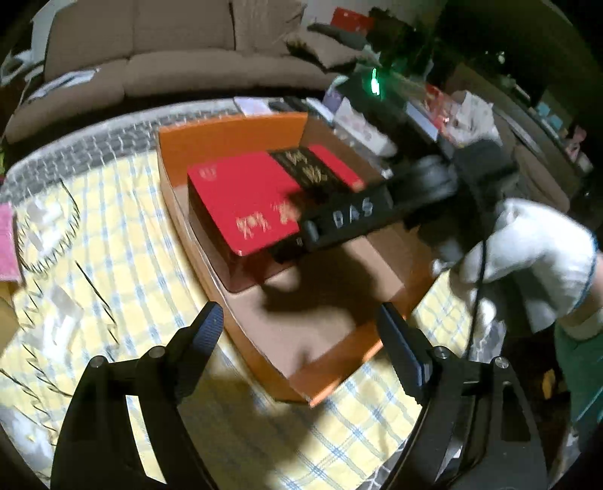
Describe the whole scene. A table covered with a yellow and blue checked cloth holds an open orange-brown box with a red, gold-marked box inside. A white-gloved hand holds a black device marked DAS over it, while two black gripper jaws reach in from the bottom of the view. Black coiled cables lie on the left, and a brown sofa and clutter are in the background.
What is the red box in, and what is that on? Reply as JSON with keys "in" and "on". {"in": "open orange-brown box", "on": "yellow checked cloth"}
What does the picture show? A gloved hand holds a black gripper device labelled DAS over a red box inside an open orange-brown box on a checked cloth.
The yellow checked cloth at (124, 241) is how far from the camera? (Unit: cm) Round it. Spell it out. Twenty-two centimetres
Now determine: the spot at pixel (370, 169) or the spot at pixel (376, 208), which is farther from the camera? The spot at pixel (370, 169)
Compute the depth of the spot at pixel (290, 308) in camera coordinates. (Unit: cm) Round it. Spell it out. Twenty-five centimetres
